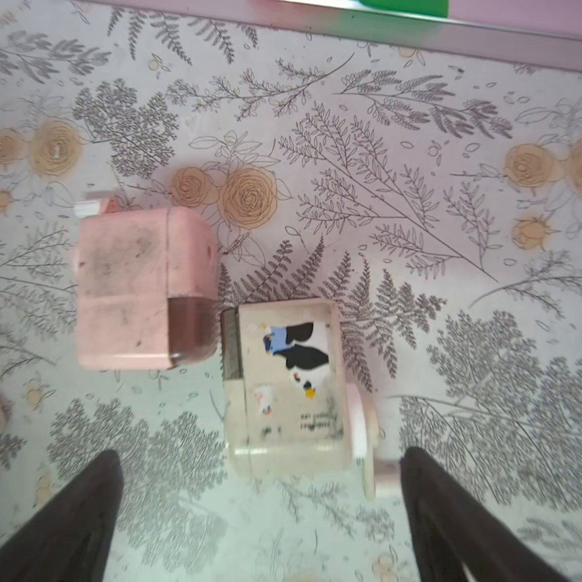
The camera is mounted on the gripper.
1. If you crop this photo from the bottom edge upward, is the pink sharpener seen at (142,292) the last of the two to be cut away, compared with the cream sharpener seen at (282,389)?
Yes.
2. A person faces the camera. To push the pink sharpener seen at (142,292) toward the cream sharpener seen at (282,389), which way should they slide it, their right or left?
Left.
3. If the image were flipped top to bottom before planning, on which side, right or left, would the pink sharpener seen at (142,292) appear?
Left.
